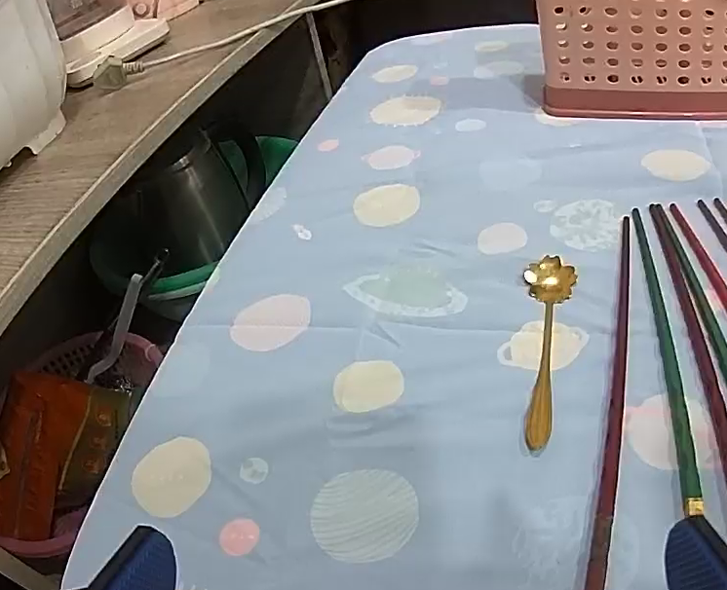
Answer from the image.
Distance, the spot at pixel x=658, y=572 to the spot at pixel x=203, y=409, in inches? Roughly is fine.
roughly 9 inches
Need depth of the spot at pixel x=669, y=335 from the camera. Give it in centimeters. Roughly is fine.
roughly 27 centimeters
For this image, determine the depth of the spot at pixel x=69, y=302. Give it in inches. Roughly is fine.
roughly 29 inches
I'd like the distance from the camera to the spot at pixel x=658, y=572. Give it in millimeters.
roughly 195 millimeters
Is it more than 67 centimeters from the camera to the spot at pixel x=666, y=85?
no
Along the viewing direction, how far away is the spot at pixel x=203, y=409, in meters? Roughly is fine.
roughly 0.32 meters
